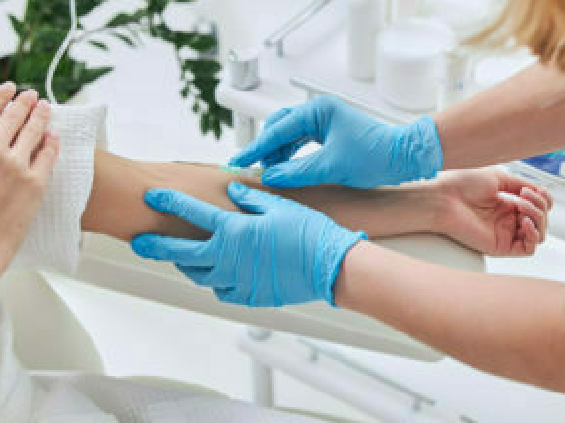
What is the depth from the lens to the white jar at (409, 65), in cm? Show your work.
Opposite edges: (414, 17), (414, 113)
Real size parallel to the image plane ≈ 12.7 cm
Size in pixels = 113 − 17 = 96 px
Focal length ≈ 940 px
Distance from the camera = focal length × real size / size in pixels = 940 × 12.7 / 96 = 124.4 cm
